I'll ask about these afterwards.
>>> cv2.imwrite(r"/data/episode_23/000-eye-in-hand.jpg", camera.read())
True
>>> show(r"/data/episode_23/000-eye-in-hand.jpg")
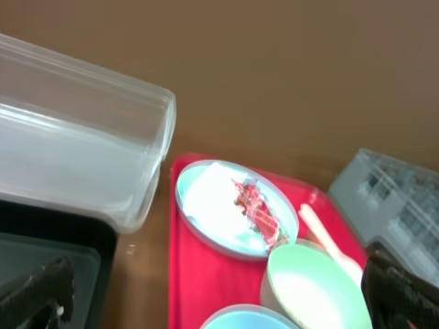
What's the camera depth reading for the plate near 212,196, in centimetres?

43.9cm

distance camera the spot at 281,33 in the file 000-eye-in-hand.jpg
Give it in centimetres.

54.1cm

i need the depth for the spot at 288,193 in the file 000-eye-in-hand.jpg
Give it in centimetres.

53.2cm

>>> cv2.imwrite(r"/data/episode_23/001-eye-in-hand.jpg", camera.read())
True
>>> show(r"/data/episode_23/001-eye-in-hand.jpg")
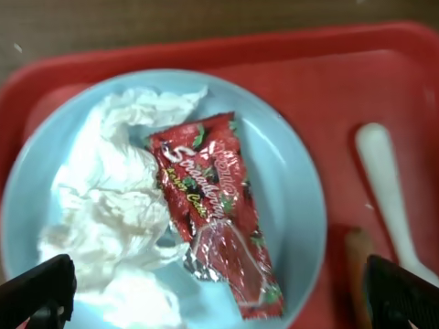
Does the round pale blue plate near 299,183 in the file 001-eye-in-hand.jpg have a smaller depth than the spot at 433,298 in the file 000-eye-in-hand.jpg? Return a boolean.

false

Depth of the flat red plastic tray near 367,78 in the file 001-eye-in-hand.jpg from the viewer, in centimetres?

20.4cm

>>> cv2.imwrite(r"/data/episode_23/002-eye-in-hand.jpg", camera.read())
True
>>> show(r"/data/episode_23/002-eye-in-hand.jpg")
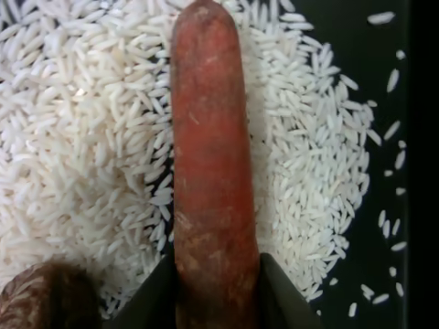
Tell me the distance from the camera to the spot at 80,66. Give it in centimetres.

8.0cm

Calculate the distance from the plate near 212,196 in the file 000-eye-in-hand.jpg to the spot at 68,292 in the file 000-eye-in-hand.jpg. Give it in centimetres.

35.0cm

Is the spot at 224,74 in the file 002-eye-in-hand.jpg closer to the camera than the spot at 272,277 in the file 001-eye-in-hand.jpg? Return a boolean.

true

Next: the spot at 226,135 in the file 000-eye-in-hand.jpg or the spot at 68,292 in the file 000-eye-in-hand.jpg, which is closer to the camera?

the spot at 68,292 in the file 000-eye-in-hand.jpg

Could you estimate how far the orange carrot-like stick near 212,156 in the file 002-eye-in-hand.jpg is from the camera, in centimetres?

7.1cm

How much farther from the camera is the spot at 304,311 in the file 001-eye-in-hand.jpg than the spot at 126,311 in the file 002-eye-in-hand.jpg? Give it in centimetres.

15.1cm

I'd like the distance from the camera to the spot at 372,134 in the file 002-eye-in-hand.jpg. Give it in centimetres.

9.5cm

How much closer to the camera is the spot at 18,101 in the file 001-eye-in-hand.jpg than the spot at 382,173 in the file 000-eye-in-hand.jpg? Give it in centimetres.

33.6cm

